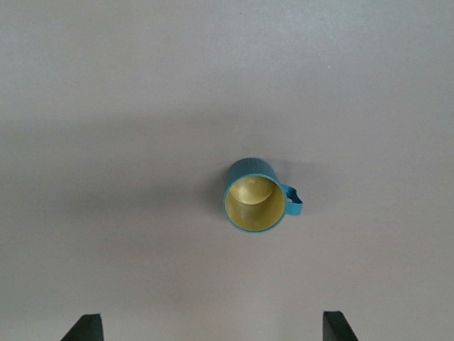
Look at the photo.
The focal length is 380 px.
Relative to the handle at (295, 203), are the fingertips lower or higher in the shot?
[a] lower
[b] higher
[a]

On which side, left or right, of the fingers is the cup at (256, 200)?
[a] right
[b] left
[a]

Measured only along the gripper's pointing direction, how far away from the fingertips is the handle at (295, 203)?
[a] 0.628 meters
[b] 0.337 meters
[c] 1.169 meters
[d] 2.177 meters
[b]

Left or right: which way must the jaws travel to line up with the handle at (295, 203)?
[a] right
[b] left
[a]

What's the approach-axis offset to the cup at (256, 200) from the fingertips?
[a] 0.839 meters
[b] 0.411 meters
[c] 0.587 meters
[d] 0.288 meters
[b]

